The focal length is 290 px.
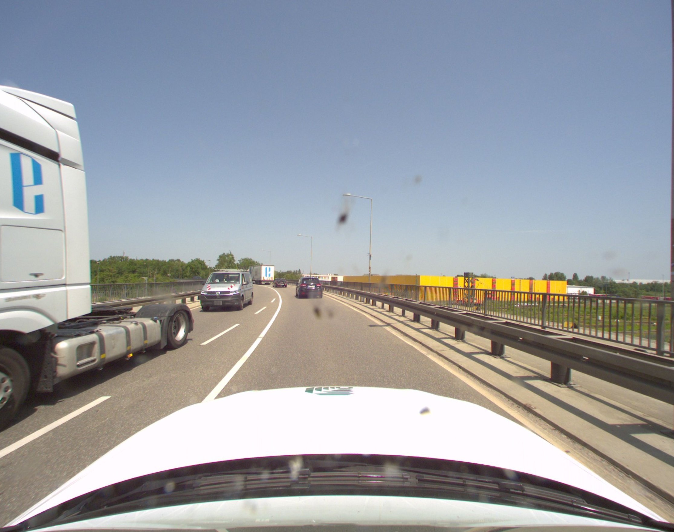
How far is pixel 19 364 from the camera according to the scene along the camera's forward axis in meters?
2.94

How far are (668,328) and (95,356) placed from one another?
9212mm

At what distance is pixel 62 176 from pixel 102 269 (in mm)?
1296

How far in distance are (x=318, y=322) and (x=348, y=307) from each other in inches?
186

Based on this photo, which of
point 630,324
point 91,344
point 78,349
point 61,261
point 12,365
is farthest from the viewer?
point 630,324

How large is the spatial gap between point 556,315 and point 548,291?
0.61m

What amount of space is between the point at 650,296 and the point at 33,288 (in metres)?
9.20

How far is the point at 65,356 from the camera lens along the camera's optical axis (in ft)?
11.4

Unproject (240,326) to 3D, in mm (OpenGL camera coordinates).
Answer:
(-2931, -1828, -8770)

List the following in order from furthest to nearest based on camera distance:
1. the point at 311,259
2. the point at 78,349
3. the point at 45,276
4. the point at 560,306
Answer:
the point at 311,259, the point at 560,306, the point at 78,349, the point at 45,276

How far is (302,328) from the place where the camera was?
27.5 feet

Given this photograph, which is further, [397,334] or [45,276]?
[397,334]

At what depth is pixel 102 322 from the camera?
4.50 metres

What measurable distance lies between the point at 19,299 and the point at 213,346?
3.61 meters

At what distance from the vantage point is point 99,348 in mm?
4130

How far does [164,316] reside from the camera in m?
5.94

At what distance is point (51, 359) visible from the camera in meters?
3.33

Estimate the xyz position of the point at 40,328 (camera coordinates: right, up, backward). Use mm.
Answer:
(-3435, -716, -3251)

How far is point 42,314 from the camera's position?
3193 mm

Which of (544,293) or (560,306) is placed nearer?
(560,306)

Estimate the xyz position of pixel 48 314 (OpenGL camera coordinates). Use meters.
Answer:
(-3.36, -0.55, -3.27)

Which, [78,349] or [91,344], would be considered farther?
[91,344]

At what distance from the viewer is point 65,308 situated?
351 centimetres
